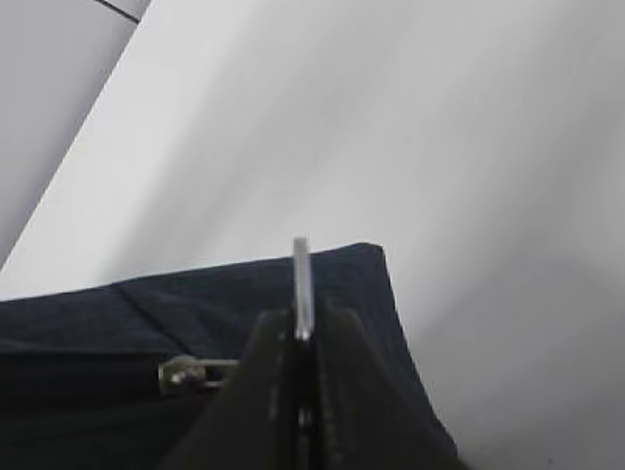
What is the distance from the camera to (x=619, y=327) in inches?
9.25

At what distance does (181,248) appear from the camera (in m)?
0.48

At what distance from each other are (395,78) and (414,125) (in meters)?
0.04

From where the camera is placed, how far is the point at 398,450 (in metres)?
0.08

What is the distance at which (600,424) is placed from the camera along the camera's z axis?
230 mm

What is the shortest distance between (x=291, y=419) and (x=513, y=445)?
0.584 feet

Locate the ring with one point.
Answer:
(300,282)

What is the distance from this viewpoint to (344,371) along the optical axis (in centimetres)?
9.6

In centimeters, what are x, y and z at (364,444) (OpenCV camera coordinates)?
(0.5, 2.2, 8.1)

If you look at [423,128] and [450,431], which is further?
[423,128]

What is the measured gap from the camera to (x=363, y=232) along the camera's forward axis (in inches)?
13.53

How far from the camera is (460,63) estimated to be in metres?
0.33

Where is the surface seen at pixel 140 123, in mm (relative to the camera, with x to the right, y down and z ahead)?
(-138, -89, 609)

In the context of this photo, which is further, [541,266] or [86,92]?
[86,92]

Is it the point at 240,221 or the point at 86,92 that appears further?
the point at 86,92

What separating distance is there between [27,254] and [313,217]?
1.417ft

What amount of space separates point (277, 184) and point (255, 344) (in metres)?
0.31

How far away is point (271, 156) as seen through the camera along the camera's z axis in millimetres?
429
